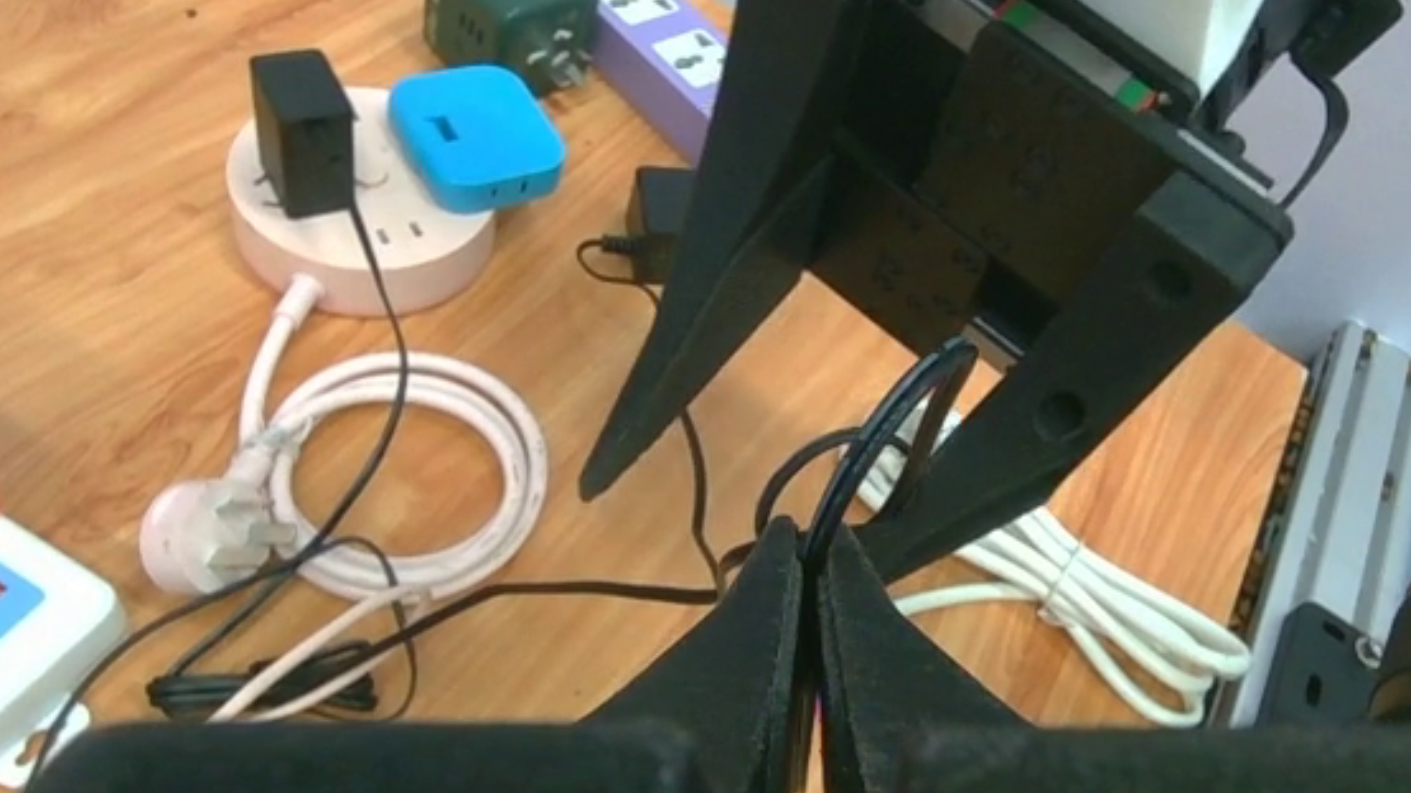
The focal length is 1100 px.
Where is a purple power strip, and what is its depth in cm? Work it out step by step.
Pixel: (659, 44)
Edges: (618, 88), (695, 11)
Size in the image = √((695 − 618)² + (88 − 11)²) = 109 px
True size ≈ 5.6 cm
Depth = focal length × true size ÷ size in the image = 1100 × 5.6 ÷ 109 = 56.5 cm
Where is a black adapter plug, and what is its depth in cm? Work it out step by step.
Pixel: (301, 100)
Edges: (293, 52), (320, 215)
Size in the image = √((320 − 293)² + (215 − 52)²) = 165 px
True size ≈ 5.8 cm
Depth = focal length × true size ÷ size in the image = 1100 × 5.8 ÷ 165 = 38.7 cm
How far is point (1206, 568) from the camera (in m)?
0.48
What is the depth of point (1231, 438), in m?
0.54
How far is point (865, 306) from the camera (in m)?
0.25
